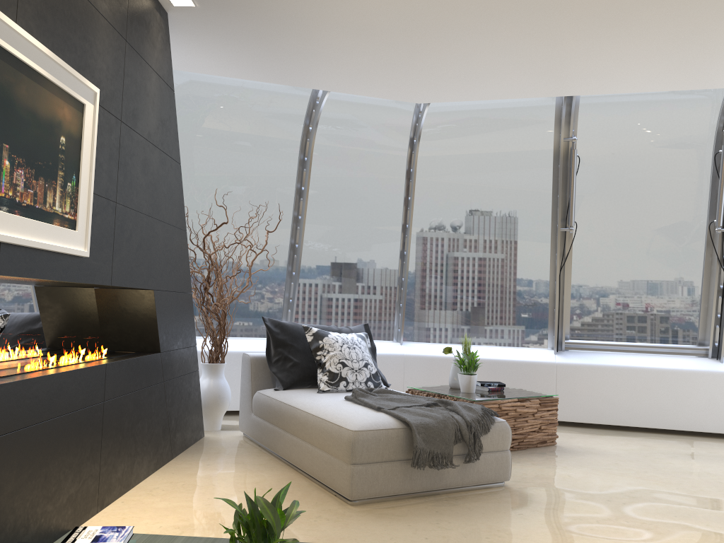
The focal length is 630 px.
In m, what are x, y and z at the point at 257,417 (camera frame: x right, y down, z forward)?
(-0.81, 1.13, 4.86)

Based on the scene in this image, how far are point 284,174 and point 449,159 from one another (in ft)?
5.70

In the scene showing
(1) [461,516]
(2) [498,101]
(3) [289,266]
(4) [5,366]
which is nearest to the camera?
(4) [5,366]

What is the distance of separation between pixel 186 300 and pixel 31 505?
2098 millimetres

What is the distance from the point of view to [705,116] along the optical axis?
584 cm

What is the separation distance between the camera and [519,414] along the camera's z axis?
5046mm

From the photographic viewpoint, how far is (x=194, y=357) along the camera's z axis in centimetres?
477

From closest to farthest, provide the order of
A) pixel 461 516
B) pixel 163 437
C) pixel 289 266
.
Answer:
pixel 461 516 < pixel 163 437 < pixel 289 266

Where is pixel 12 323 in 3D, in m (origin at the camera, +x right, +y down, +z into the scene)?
(-1.69, 0.25, 3.03)

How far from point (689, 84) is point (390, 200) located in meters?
3.02

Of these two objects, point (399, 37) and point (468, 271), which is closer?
point (399, 37)

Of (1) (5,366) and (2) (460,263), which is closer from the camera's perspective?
(1) (5,366)

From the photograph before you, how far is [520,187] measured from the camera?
650 centimetres

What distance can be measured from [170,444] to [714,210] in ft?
17.5

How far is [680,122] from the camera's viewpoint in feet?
19.4

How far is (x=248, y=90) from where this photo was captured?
5895mm

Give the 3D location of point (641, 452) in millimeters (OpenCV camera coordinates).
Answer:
(2286, 1483, 5126)

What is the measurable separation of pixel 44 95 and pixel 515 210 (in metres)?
4.95

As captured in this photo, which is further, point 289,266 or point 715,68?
point 289,266

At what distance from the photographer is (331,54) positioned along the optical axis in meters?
4.50

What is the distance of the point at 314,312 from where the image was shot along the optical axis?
684 centimetres

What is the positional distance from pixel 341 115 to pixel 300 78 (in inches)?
52.0

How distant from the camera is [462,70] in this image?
470 cm
